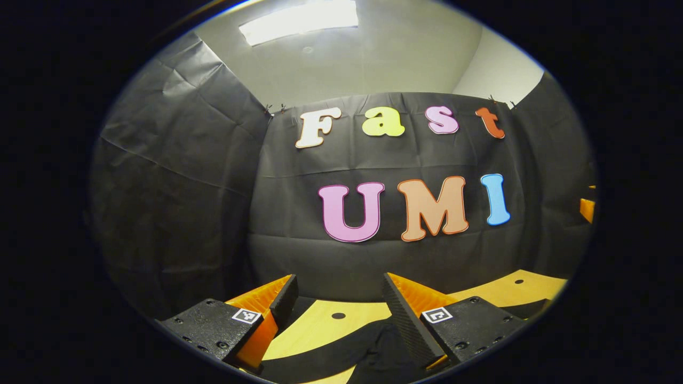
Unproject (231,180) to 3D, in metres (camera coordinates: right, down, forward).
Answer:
(-0.532, -0.075, 0.690)

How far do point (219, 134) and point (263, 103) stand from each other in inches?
31.13

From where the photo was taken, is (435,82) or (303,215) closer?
(303,215)

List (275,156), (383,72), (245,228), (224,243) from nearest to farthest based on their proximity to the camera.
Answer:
(224,243), (245,228), (275,156), (383,72)

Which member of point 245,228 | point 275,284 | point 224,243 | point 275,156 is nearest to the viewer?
point 275,284

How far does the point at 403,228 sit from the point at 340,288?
404 millimetres

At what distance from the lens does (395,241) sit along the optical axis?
0.640 metres

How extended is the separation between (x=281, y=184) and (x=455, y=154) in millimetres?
912

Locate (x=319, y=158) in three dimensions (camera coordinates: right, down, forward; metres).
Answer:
(-0.112, -0.203, 0.839)

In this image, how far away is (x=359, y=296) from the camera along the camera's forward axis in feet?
1.977

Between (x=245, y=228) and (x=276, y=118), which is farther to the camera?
(x=276, y=118)

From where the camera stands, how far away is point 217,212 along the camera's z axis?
1.896 feet

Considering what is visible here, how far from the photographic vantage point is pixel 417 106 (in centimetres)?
79.6

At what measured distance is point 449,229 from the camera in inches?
23.69

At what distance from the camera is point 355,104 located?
902 millimetres

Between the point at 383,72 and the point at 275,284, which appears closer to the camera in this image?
the point at 275,284

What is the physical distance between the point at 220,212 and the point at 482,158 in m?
1.303

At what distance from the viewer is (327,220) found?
733mm

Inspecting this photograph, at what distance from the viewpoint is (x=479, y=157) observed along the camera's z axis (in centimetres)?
63.9

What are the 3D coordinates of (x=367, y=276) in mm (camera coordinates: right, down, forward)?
(109, 393, 622)

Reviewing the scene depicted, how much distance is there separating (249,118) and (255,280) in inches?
42.16

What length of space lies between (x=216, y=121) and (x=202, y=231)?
21.66 inches

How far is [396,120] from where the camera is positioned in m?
0.795
